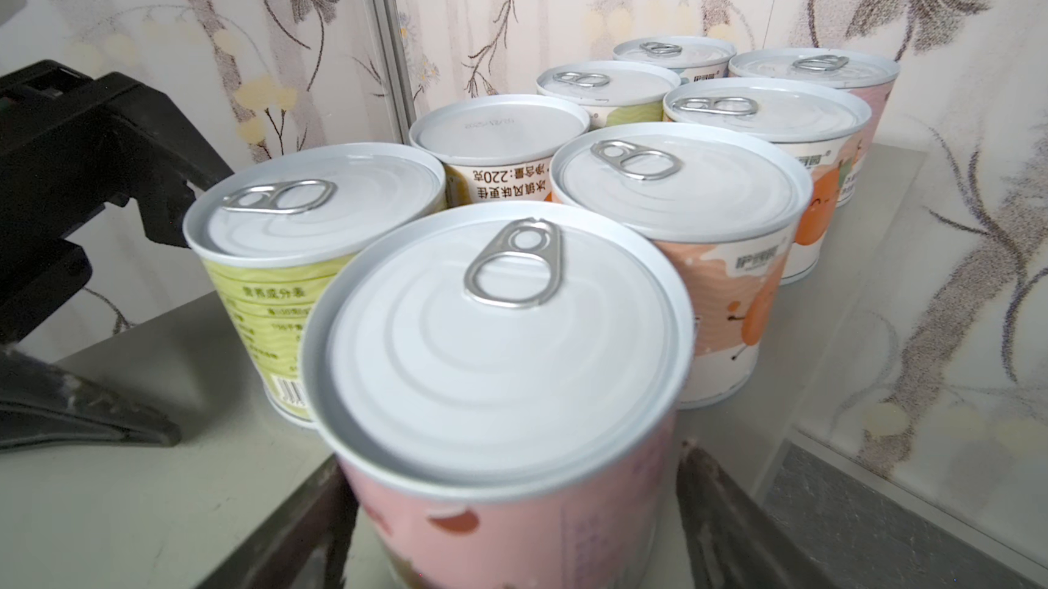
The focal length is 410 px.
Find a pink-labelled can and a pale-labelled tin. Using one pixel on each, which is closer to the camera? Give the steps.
Pink-labelled can: pixel (498, 337), depth ≈ 8.0 cm
Pale-labelled tin: pixel (279, 225), depth ≈ 12.0 cm
Comparison: 8.0 < 12.0
Closer to the camera: pink-labelled can
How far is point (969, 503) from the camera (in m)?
0.42
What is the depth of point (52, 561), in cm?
10.7
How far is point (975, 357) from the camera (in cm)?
37.8
